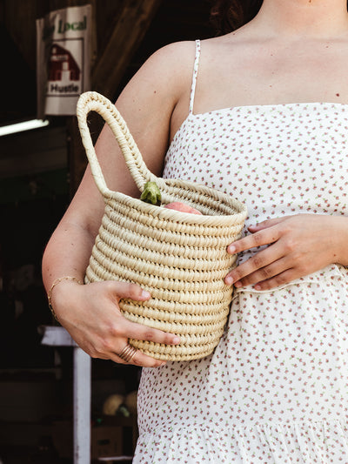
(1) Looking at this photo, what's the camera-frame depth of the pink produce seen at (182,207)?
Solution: 4.4 feet
